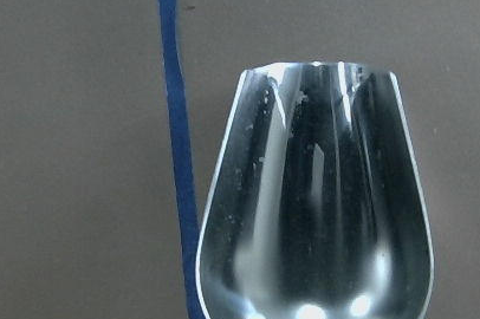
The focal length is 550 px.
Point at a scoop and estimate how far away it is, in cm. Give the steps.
Location: (316, 256)
Edge pixels: (196, 275), (432, 275)
Apparent size = 432 − 196 = 236 px
Actual size ≈ 10.3 cm
Depth = focal length × actual size / apparent size = 550 × 10.3 / 236 = 24.0 cm
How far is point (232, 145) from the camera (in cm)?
25.4
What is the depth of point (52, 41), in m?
0.285
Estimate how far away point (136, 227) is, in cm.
27.8
